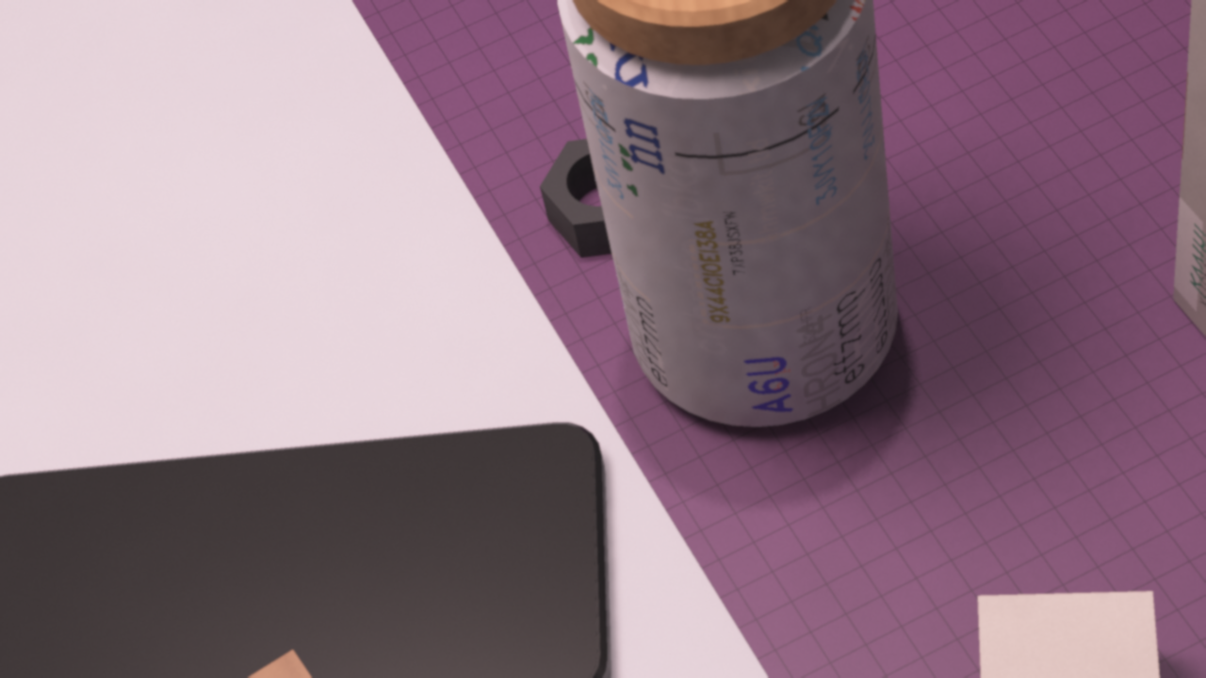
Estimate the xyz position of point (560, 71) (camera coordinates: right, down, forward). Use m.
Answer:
(-0.011, -0.068, 0.691)

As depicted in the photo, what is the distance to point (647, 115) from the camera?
53.1cm

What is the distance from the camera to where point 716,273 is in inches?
22.36

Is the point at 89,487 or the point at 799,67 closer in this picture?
the point at 799,67

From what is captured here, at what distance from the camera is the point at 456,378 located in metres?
0.642

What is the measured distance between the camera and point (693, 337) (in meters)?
0.591

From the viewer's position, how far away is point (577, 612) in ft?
1.940

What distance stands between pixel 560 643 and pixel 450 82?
6.74 inches

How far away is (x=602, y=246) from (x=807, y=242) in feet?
0.322

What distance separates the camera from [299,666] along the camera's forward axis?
542mm

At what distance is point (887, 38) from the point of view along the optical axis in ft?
2.241

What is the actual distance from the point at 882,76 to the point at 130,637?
0.752ft

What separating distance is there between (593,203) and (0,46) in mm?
173

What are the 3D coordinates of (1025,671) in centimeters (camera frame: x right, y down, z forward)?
(8.5, 6.7, 54.9)

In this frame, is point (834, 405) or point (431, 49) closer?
point (834, 405)

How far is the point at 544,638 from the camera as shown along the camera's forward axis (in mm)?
589

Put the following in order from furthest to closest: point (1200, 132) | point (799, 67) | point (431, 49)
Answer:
point (431, 49), point (1200, 132), point (799, 67)

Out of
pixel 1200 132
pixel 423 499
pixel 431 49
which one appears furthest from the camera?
pixel 431 49

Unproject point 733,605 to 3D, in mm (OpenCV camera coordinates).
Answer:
(28, 58, 595)

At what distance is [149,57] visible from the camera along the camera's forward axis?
0.714 meters

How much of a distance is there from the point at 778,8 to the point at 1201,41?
3.76 inches

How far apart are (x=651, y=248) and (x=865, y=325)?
59 mm
